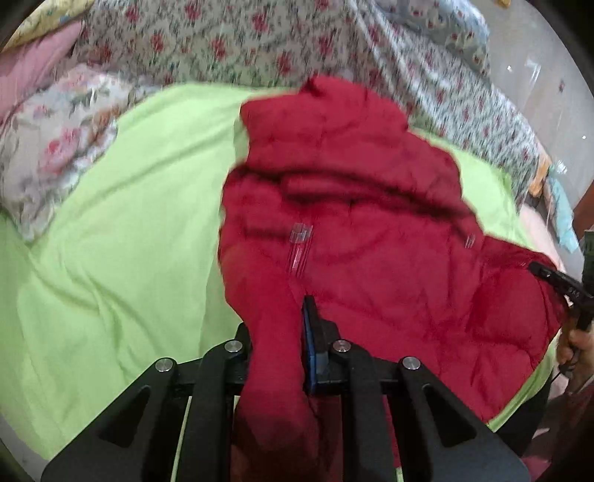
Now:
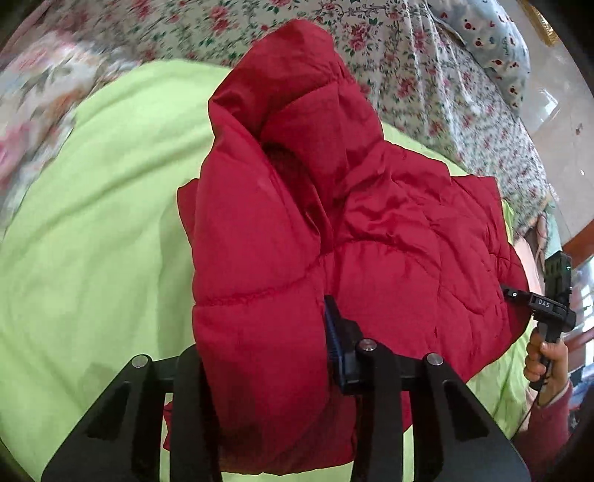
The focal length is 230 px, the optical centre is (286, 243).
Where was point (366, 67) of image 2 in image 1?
[337, 68]
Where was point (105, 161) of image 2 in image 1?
[148, 153]
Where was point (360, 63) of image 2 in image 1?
[332, 66]
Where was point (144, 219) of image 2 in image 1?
[183, 184]
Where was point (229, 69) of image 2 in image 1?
[233, 86]
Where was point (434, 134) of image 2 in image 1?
[411, 113]
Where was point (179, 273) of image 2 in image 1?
[210, 213]
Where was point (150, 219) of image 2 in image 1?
[187, 184]
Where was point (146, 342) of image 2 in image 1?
[182, 259]
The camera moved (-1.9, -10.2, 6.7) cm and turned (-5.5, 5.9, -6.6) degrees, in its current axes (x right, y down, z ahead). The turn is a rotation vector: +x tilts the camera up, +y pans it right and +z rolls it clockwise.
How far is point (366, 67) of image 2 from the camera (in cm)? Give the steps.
In image 1: (337, 68)
Lens distortion: too large to triangulate
Estimated depth ~ 29.6 cm
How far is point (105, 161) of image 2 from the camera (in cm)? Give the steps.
In image 1: (148, 153)
Lens distortion: too large to triangulate
Estimated depth ~ 19.0 cm
